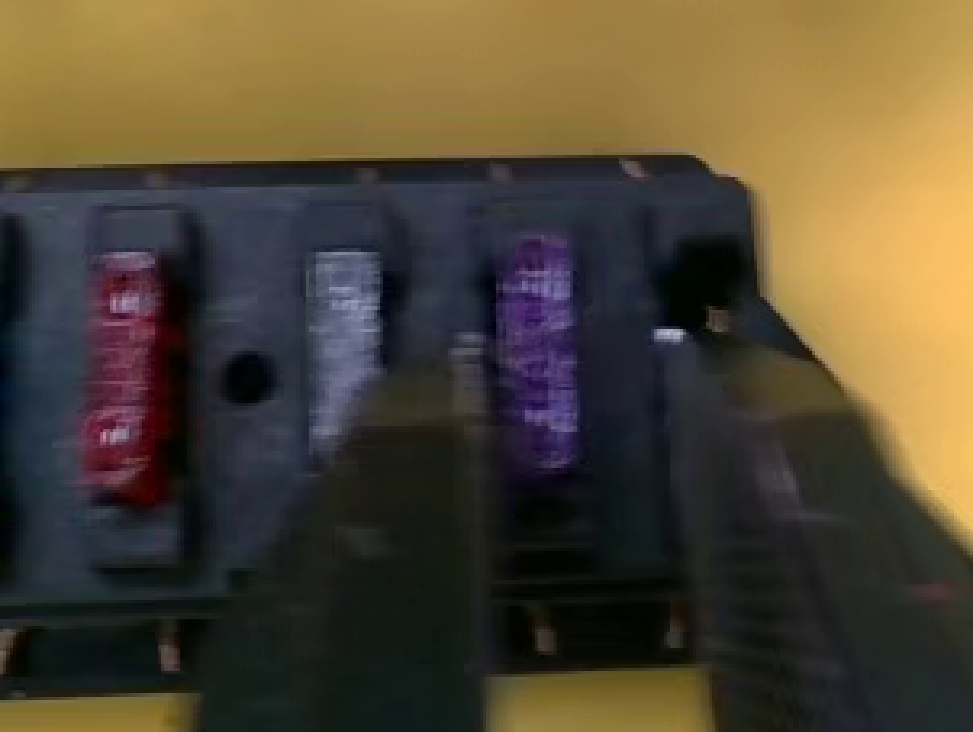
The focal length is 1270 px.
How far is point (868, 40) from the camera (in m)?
0.139
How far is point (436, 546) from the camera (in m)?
0.071
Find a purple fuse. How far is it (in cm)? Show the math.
Location: (539, 288)
Opposite edges: (533, 237), (540, 482)
Size in pixels = √((540 - 533)² + (482 - 237)²) = 245 px
Real size ≈ 2.0 cm
Distance from the camera = focal length × real size / size in pixels = 1270 × 2.0 / 245 = 10.4 cm
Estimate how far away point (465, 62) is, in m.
0.137
